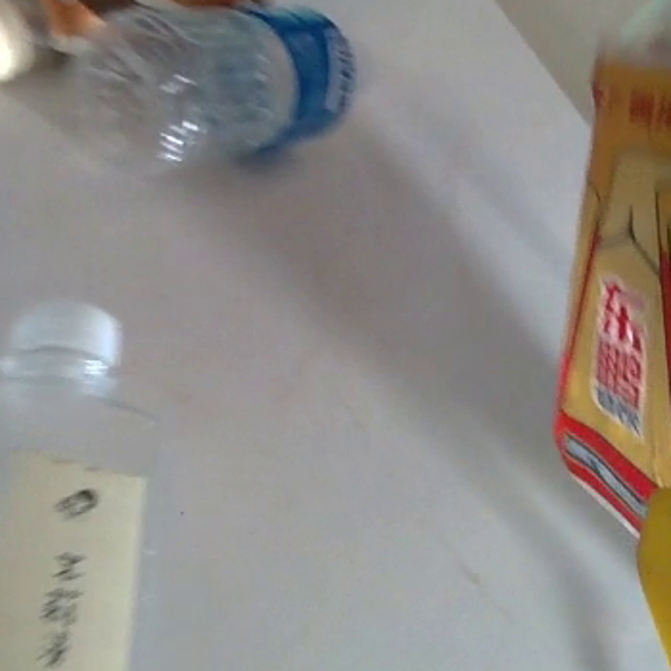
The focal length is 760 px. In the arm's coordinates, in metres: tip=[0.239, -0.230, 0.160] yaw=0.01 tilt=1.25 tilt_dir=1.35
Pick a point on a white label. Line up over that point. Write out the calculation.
White label: at (56, 616)
Spot straight below the gripper: (48, 669)
Gap right in the picture ≈ -0.001 m
Gap up in the picture ≈ 0.010 m
Picture right, in the arm's axes = (cos(yaw), sin(yaw)) = (cos(0.01), sin(0.01)) = (1.000, 0.010)
Picture up, in the arm's axes = (-sin(yaw), cos(yaw)) = (-0.010, 1.000)
Move = gap right * picture right + gap up * picture up = -0.001 * (1.000, 0.010) + 0.010 * (-0.010, 1.000) = (-0.001, 0.010) m
Goal = tip + move = (0.239, -0.230) + (-0.001, 0.010) = (0.238, -0.220) m
Distance to move = sqrt((-0.001)^2 + 0.010^2) = 0.010 m
Lined up before moving (within 0.02 m)? 0.010 < 0.02, so yes
